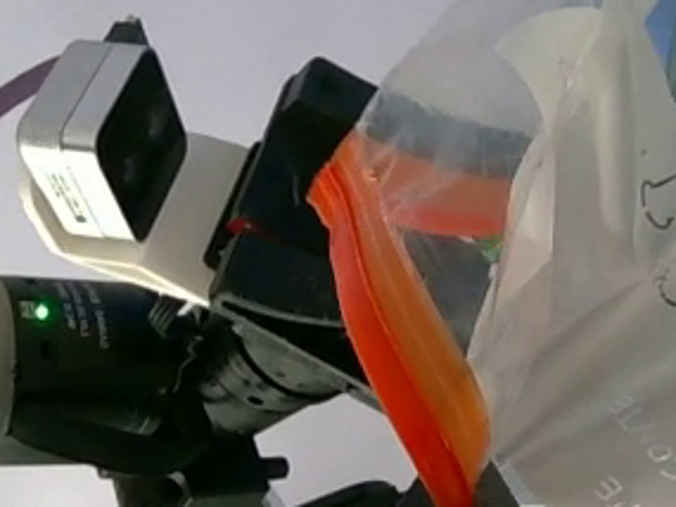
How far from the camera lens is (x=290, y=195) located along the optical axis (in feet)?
0.95

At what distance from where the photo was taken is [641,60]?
176 millimetres

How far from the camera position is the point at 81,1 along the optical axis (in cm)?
76.8

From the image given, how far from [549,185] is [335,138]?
126 mm

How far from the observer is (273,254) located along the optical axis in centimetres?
28.6

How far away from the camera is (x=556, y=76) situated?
18.4cm

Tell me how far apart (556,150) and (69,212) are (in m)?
0.17

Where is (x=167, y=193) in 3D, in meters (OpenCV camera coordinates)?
(-0.053, -0.020, 0.305)

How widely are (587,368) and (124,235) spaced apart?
174 millimetres

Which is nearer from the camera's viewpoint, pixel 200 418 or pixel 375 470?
pixel 200 418

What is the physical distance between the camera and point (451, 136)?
19.2 cm

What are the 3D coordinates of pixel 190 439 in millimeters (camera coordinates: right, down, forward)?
(-56, 72, 366)

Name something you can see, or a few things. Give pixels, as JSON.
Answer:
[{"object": "orange-red zipper", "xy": [409, 342]}]

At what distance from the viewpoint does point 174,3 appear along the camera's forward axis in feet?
2.56

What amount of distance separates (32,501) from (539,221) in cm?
80.3

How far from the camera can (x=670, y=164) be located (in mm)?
174
